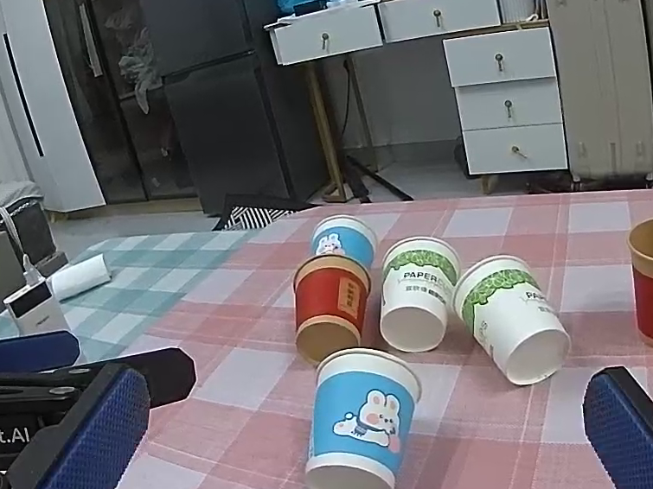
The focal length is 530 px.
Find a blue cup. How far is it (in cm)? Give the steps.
Location: (368, 394)
Endpoints: (313, 422), (408, 435)
Apparent span = √((408 − 313)² + (435 − 422)²) = 96 px
Real span ≈ 5.8 cm
Depth = focal length × real span / apparent span = 530 × 5.8 / 96 = 32.0 cm
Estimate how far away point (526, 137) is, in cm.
187.5
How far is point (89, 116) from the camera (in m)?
2.90
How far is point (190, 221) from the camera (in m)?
2.61
